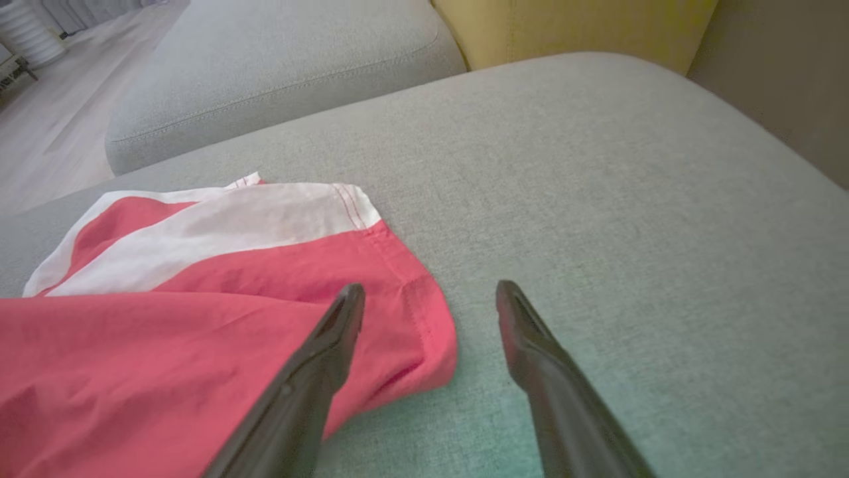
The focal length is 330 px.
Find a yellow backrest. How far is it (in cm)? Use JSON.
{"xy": [508, 30], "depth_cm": 39.6}
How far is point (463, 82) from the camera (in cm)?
30.3
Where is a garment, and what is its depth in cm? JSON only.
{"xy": [187, 283], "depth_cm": 14.9}
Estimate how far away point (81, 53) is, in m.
2.16
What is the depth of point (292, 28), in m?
0.48
